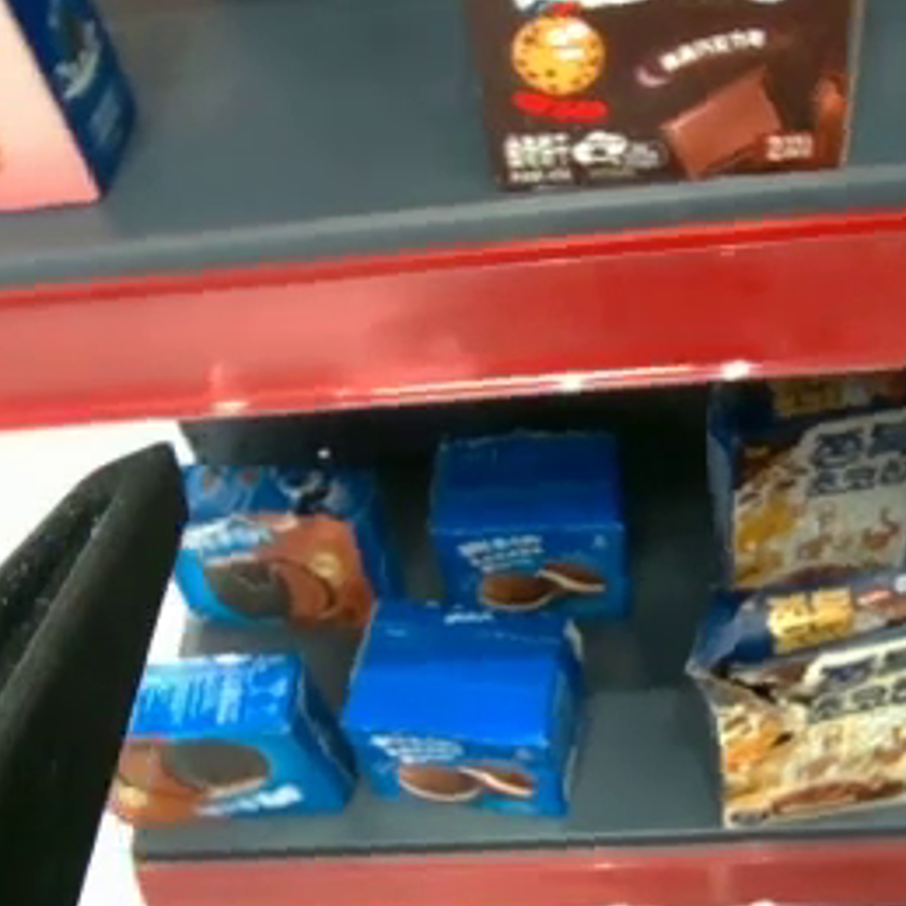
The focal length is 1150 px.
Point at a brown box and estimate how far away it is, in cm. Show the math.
Position in the image: (666, 36)
Endpoints: (473, 48), (855, 48)
Size in pixels = 855 - 473 = 382 px
Actual size ≈ 7.5 cm
Distance from the camera = focal length × actual size / size in pixels = 1150 × 7.5 / 382 = 22.6 cm
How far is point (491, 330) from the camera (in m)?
0.254
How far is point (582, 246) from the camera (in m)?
0.240
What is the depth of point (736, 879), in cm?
59.6
